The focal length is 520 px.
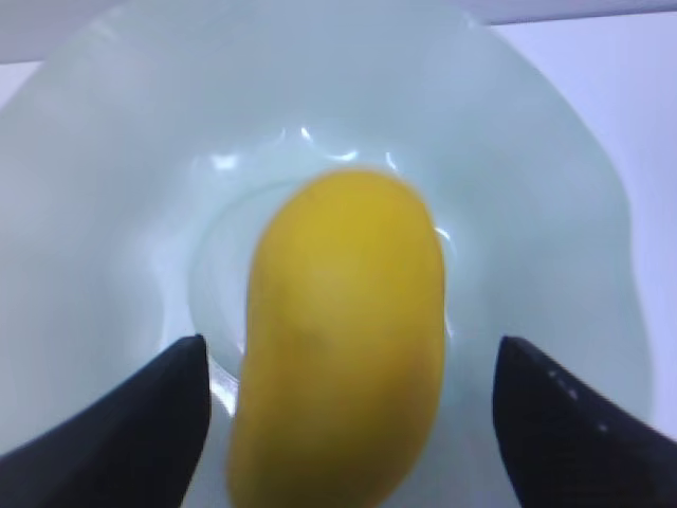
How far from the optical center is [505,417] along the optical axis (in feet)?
0.367

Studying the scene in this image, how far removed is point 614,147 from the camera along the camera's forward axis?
244 millimetres

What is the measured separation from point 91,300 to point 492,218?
15.0cm

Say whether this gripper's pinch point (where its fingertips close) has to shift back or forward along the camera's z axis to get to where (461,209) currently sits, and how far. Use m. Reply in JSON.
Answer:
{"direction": "forward", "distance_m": 0.071}

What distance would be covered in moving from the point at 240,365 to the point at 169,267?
0.049 m

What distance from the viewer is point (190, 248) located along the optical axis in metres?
0.212

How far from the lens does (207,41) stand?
0.661ft

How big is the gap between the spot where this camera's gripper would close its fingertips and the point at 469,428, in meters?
0.095

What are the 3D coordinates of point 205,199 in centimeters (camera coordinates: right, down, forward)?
(-5.6, -1.5, 22.0)

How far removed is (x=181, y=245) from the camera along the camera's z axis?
8.37 inches

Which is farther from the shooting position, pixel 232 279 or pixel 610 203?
pixel 610 203

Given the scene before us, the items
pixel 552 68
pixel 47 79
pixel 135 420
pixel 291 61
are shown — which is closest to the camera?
pixel 135 420

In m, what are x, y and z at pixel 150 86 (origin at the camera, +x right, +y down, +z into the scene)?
(-0.073, -0.058, 0.204)

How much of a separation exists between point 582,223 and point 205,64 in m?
0.172

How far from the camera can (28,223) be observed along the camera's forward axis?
18.3 centimetres

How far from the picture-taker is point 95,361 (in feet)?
0.607

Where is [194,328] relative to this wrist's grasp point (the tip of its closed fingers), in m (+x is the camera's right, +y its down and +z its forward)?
(-0.058, 0.000, 0.081)

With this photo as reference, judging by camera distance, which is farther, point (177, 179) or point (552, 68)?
point (552, 68)

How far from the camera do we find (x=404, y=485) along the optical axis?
7.31 inches

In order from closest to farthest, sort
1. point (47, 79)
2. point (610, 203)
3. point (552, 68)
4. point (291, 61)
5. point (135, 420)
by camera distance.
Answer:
point (135, 420)
point (47, 79)
point (291, 61)
point (610, 203)
point (552, 68)

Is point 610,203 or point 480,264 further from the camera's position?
point 610,203

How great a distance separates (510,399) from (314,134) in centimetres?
14.4

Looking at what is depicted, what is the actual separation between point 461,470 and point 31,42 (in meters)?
0.252

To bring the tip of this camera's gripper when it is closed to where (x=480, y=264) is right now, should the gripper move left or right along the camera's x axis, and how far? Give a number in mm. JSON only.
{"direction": "right", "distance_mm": 49}

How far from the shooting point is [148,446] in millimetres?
88

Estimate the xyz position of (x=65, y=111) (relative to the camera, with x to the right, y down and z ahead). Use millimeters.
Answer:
(-99, -45, 190)

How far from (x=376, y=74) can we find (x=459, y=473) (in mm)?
152
